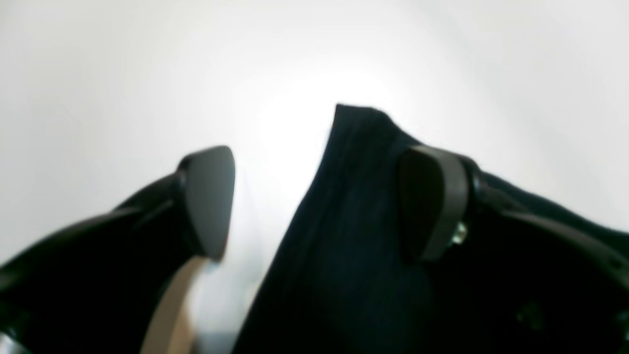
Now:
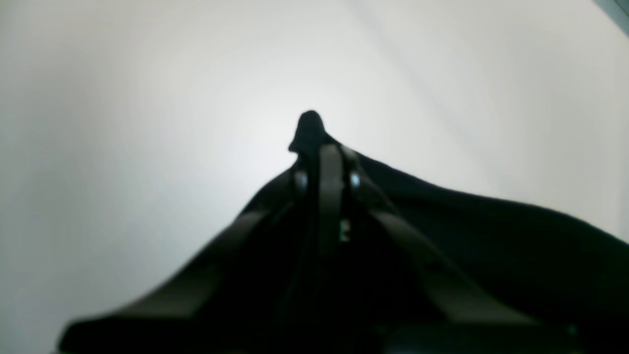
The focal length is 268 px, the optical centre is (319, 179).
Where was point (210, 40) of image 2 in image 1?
[181, 83]
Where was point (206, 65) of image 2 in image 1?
[177, 120]
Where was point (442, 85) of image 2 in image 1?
[544, 111]
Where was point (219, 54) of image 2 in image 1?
[194, 102]
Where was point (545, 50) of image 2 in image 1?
out of view
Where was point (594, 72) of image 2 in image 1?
out of view
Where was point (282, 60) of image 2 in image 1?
[283, 100]
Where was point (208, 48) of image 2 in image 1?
[179, 95]
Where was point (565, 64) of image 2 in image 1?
out of view
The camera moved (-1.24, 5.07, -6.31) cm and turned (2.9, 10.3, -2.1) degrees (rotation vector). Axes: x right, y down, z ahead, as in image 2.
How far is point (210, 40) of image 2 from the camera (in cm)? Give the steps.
Same point in image 1: (181, 83)
Lens distortion: small
Without the rotation = (181, 83) rotated by (-2.9, -10.3, 2.1) degrees = (120, 81)
Shift in x = 120 - 210 = -90 px
Pixels from centre = 120 - 319 = -199 px
Depth = (focal length · move right - pixels from centre · move ahead) / shift = (268 · (-1.24) - (-199) · (-6.31)) / (-90) = (-332.32 - 1255.69) / (-90) = -1588.01 / (-90) = 17.6 cm
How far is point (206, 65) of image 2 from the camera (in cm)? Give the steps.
Same point in image 1: (177, 120)
Lens distortion: small
Without the rotation = (177, 120) rotated by (-2.9, -10.3, 2.1) degrees = (113, 121)
Shift in x = 113 - 206 = -93 px
Pixels from centre = 113 - 319 = -206 px
Depth = (focal length · move right - pixels from centre · move ahead) / shift = (268 · (-1.24) - (-206) · (-6.31)) / (-93) = (-332.32 - 1299.86) / (-93) = -1632.18 / (-93) = 17.6 cm
